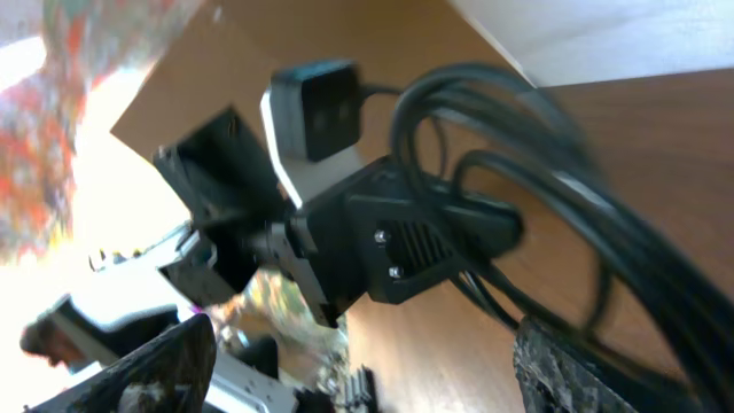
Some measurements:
**What's the spatial distance between pixel (x=615, y=56) and pixel (x=460, y=211)? [cm]**
69.9 centimetres.

**Where along the depth axis is pixel (x=460, y=211), counting from the camera? [cm]**
16.6 centimetres.

**What's the depth of pixel (x=290, y=186) in this frame? [cm]**
19.9 centimetres.

**Estimate the camera's range to pixel (x=281, y=59). [cm]**
94.1 centimetres.

**How far is pixel (x=344, y=238) from where the picture was taken? [cm]**
19.0 centimetres.

